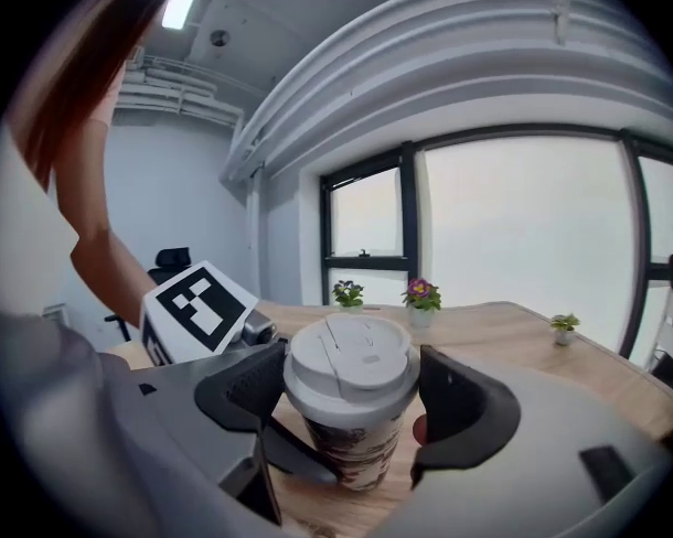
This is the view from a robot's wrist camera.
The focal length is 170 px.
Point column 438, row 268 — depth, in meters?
approximately 1.072 m
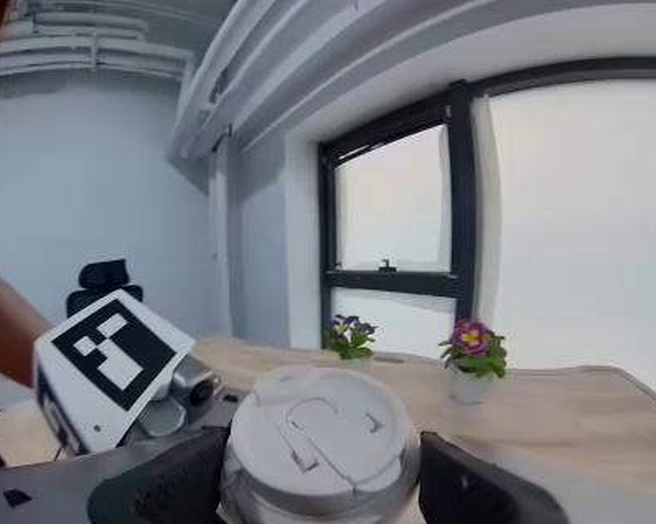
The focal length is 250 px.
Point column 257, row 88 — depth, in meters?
approximately 1.277 m
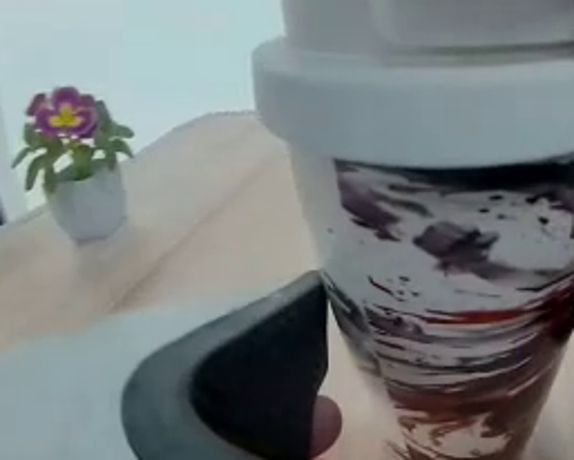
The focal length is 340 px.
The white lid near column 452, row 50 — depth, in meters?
approximately 0.043 m
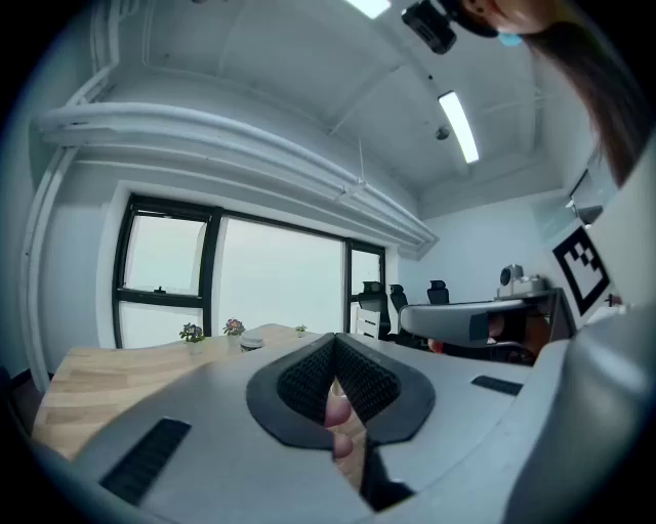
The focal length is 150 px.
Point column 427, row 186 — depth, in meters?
approximately 2.974 m
